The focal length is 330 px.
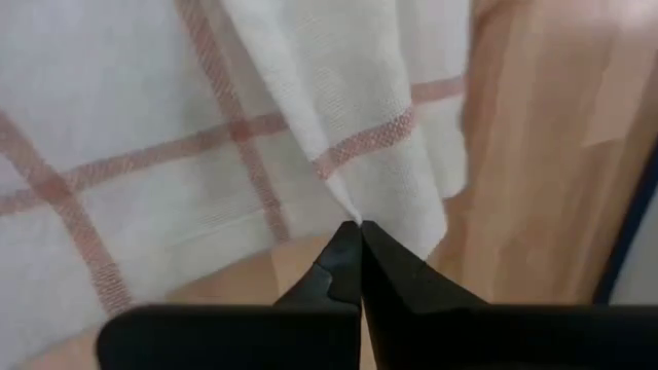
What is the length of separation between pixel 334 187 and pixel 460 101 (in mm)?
67

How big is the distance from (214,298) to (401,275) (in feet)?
0.32

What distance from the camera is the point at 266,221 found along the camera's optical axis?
130 mm

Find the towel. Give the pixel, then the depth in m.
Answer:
(354, 190), 0.128 m

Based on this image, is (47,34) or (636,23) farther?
(636,23)

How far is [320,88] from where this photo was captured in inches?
4.59

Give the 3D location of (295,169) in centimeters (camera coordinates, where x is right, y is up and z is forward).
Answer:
(-1.2, 0.5, 12.6)

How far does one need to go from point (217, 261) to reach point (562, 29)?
0.600 feet

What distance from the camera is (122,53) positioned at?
9.5 centimetres

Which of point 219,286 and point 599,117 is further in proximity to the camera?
point 599,117

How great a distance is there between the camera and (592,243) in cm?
23.5

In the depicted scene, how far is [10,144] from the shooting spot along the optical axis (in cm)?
9.4

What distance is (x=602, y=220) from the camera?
228 millimetres

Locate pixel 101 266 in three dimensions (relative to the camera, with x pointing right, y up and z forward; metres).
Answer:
(-0.079, -0.029, 0.114)

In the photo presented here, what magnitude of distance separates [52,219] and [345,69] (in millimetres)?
108

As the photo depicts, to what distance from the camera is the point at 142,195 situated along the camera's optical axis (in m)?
0.11

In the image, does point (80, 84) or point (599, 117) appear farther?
point (599, 117)

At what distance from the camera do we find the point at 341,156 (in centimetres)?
12.5
